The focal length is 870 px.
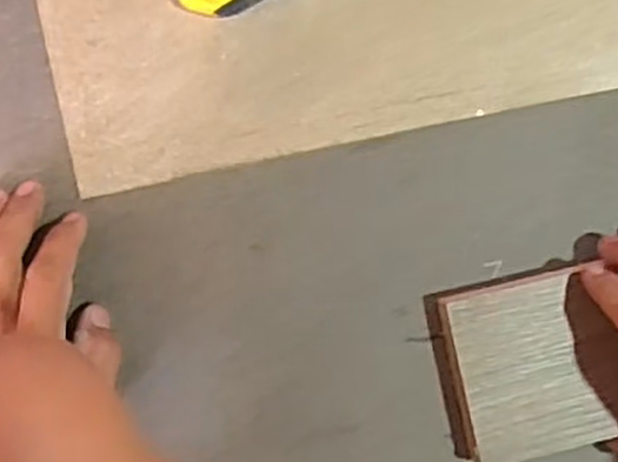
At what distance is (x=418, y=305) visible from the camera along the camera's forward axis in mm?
474

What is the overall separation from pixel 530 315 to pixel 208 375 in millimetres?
174

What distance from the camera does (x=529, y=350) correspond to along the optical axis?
1.500 feet

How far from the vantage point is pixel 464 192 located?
0.479m

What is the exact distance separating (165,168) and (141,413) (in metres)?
0.131

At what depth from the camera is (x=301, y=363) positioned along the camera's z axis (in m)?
0.470

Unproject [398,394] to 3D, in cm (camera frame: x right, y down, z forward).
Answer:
(4.9, 9.0, 47.3)

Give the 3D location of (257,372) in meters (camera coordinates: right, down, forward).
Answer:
(-0.028, 0.076, 0.467)

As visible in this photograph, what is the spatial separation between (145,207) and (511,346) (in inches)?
8.14

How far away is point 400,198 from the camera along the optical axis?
475 millimetres

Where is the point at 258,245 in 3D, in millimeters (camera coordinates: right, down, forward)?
(-27, 8, 468)

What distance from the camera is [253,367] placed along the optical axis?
46.7 centimetres

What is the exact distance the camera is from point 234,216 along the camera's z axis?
0.465 m

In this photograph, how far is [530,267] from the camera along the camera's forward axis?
0.481 metres

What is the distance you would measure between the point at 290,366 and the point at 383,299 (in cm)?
6.3

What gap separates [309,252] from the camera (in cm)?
47.1

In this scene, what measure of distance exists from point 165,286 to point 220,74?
0.117 metres

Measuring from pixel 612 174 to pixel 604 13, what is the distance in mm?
90
